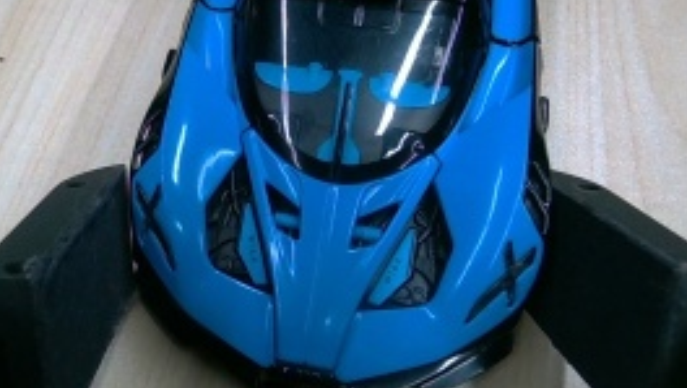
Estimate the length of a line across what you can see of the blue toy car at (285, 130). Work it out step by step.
Physical size ≈ 6.0 cm
Edges: (141, 130), (542, 130)
Size in pixels = 542 − 141 = 401 px
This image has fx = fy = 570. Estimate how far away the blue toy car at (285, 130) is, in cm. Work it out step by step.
Depth = focal length × physical size / size in pixels = 570 × 6.0 / 401 = 8.5 cm
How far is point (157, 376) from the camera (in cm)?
9.9
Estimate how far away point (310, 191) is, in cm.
8.0
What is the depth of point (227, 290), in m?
0.078
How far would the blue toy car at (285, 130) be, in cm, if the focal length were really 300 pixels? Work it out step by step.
Depth = focal length × physical size / size in pixels = 300 × 6.0 / 401 = 4.5 cm
